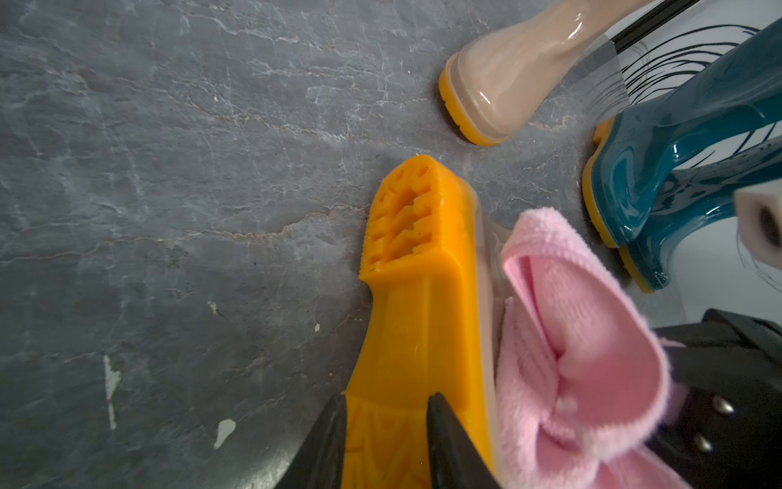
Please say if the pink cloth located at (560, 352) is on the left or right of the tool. right
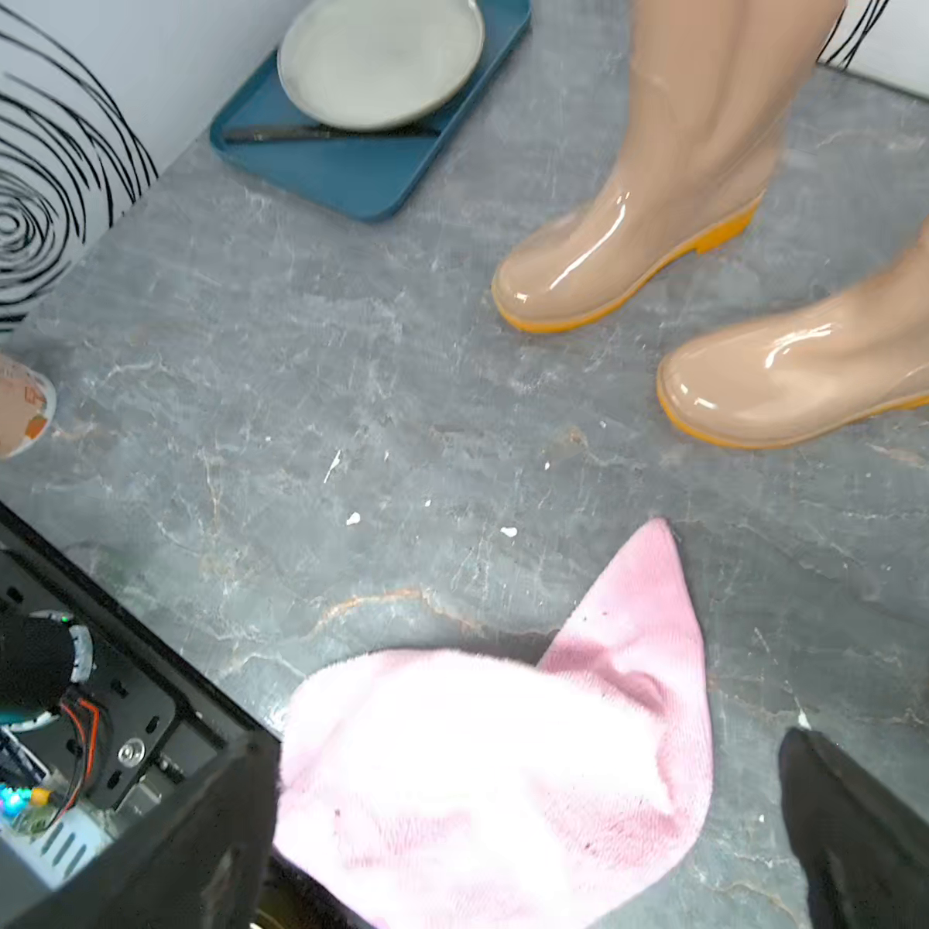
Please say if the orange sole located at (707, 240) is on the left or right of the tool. right
